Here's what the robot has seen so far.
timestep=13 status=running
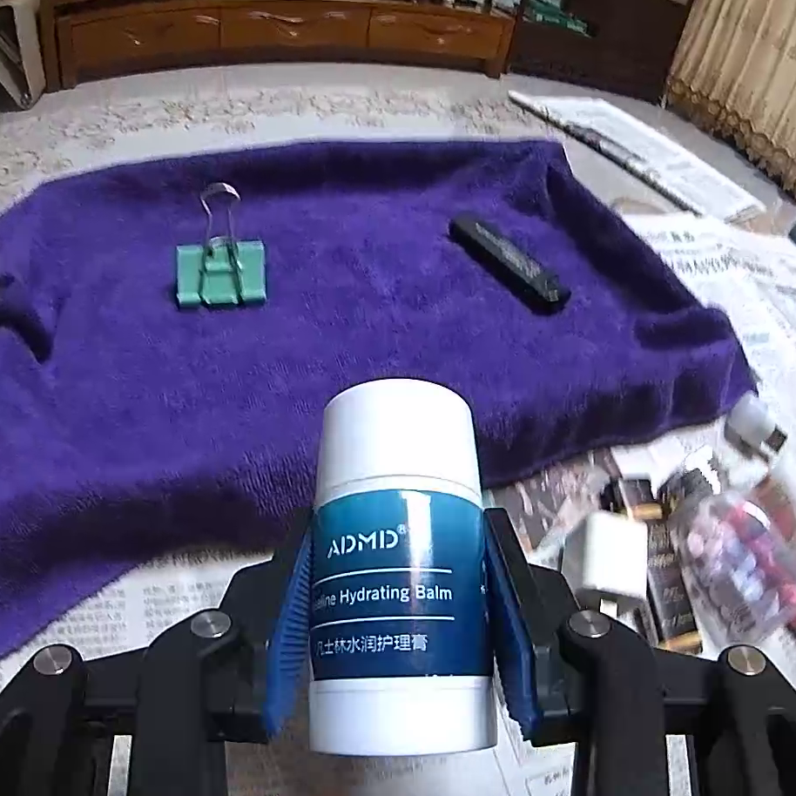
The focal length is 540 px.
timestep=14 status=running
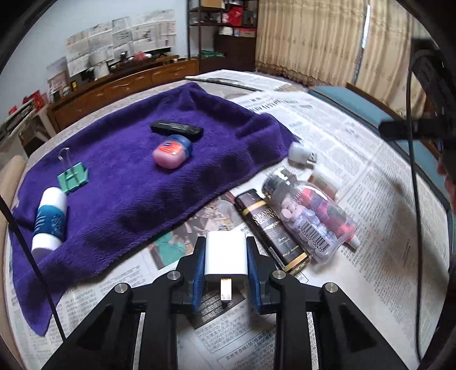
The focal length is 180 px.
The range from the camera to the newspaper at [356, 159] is 21.3 centimeters.
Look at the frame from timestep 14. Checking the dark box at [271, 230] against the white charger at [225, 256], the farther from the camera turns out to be the dark box.
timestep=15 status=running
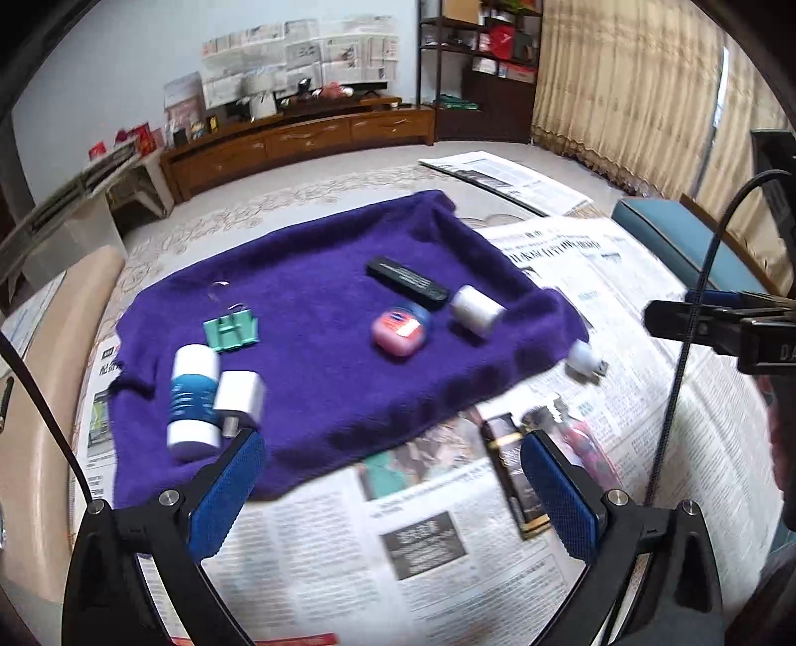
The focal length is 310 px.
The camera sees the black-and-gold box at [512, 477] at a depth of 15.7 centimeters.
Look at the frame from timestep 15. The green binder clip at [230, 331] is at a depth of 21.8 centimeters.
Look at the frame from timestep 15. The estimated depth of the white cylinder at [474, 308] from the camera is 21.2 centimeters.
